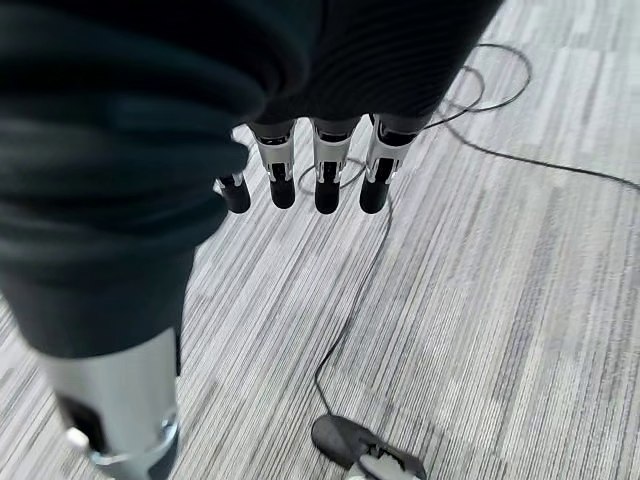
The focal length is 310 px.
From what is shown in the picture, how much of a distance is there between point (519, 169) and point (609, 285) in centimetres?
26.9

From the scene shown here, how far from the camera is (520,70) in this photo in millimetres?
732

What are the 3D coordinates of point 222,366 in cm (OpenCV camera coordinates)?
(-17.5, 24.0, 68.0)

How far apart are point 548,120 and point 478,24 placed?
2.668 feet

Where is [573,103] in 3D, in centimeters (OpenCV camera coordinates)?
(58.1, -32.7, 67.0)

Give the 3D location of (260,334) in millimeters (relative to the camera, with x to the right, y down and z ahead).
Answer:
(-93, 171, 679)

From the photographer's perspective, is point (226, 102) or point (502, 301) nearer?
point (226, 102)

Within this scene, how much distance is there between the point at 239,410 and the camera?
0.64 m

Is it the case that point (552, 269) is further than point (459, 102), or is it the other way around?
point (459, 102)

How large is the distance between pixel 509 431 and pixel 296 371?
37.4 cm

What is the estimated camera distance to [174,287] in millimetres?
63

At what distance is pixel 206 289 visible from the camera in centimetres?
75.4

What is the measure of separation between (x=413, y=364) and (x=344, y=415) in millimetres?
158

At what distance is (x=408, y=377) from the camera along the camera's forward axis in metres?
0.58

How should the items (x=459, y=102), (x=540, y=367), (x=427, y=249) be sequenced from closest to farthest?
(x=540, y=367), (x=427, y=249), (x=459, y=102)

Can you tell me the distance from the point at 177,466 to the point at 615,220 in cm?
96.5

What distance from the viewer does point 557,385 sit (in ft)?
1.68

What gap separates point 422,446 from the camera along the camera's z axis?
535 millimetres

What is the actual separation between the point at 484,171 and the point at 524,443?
1.671 ft

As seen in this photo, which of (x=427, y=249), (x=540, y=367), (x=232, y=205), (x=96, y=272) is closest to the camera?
(x=96, y=272)

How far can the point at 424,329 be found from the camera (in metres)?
0.59

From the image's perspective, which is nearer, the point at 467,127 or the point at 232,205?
the point at 232,205

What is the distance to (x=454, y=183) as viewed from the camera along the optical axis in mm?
675
